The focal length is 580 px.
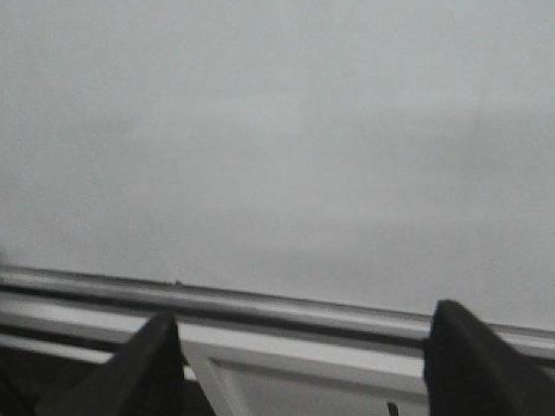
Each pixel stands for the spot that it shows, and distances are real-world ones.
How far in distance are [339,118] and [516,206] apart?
0.285ft

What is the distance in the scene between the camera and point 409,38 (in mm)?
222

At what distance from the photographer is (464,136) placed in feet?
0.791

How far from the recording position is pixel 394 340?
1.160 feet

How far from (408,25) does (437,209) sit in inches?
3.57

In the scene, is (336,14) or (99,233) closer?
(336,14)

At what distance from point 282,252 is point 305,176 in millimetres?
60

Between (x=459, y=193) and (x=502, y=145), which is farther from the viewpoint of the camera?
(x=459, y=193)

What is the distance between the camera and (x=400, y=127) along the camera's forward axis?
0.249 m

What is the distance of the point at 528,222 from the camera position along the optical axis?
10.15 inches

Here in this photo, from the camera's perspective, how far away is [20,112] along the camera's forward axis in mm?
329

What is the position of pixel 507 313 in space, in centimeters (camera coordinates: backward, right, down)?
(-29.9, 11.9, 5.4)

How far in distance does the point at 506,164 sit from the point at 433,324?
0.156 metres

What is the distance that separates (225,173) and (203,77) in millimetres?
56

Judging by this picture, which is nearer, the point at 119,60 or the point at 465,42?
the point at 465,42

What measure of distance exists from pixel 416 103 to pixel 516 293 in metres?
0.116

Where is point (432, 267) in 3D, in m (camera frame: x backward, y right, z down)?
(-0.296, 0.079, 0.030)

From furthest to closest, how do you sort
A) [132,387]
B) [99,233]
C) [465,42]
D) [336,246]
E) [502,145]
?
[99,233], [336,246], [502,145], [465,42], [132,387]

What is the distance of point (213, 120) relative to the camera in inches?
11.17

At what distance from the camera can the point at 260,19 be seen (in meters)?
0.240

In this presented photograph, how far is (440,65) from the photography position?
0.225 metres

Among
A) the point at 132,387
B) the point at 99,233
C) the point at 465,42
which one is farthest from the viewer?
the point at 99,233

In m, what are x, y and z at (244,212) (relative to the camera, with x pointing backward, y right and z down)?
(-0.318, -0.018, 0.002)
